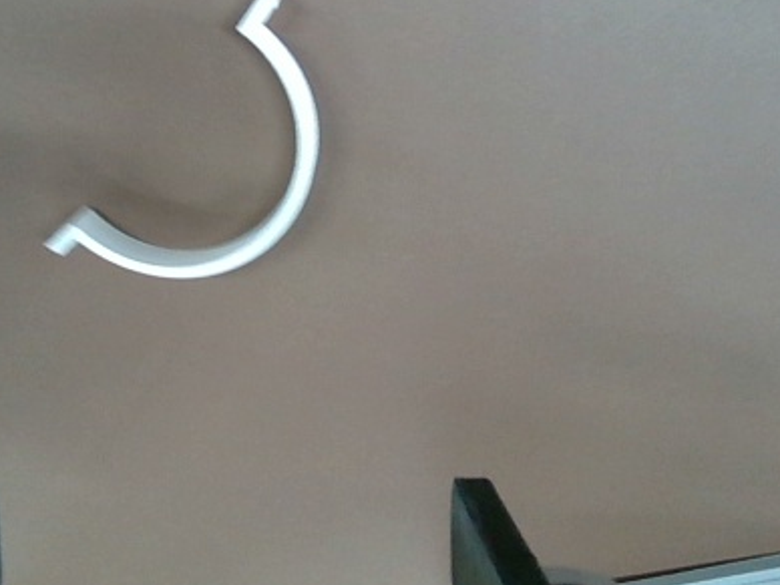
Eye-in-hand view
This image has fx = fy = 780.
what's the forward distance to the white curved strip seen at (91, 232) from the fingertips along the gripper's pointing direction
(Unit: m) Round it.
approx. 0.30 meters

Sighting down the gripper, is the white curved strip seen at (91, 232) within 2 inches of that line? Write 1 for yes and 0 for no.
0

